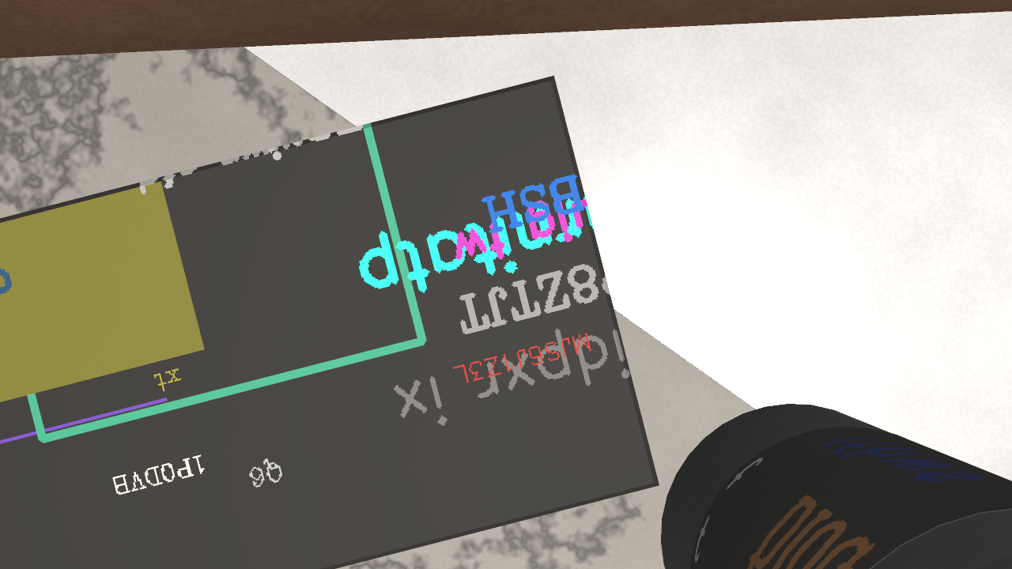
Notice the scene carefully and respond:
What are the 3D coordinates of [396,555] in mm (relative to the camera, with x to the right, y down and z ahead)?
(-25, 62, 257)

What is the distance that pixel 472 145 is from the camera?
0.179 metres

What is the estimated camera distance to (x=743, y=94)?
0.253 m

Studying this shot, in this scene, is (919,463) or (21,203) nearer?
(919,463)

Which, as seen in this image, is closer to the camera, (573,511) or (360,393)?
(360,393)

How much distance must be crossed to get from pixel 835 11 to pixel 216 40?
136 mm

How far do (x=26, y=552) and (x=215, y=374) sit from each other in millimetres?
42

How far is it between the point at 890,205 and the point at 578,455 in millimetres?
115

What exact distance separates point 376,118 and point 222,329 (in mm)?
88

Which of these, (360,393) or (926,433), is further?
(926,433)

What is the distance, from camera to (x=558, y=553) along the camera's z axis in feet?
0.843

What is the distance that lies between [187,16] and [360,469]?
0.102 metres

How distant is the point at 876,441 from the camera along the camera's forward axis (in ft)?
0.639

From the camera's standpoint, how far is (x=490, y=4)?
0.737 ft

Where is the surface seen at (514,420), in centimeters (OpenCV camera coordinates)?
(0.1, 2.2, 18.0)

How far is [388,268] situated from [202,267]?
0.030 meters

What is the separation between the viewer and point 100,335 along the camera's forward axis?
0.180 metres

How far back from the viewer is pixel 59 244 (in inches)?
7.07

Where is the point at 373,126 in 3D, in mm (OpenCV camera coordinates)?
(-21, -25, 179)

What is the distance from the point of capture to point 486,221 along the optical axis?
17.9 cm

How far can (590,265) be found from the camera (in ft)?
0.589
